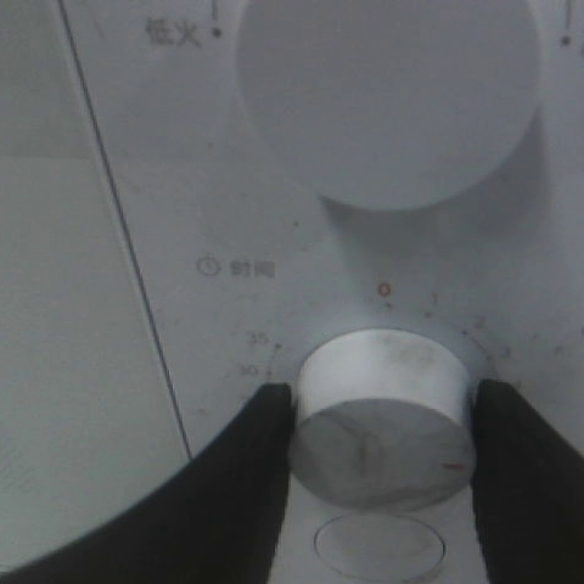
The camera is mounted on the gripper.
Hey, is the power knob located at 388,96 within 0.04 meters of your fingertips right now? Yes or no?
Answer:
no
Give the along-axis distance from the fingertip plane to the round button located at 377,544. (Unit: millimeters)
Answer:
Something like 26 millimeters.
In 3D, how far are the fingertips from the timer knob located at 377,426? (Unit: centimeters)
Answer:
Roughly 1.1 centimeters.
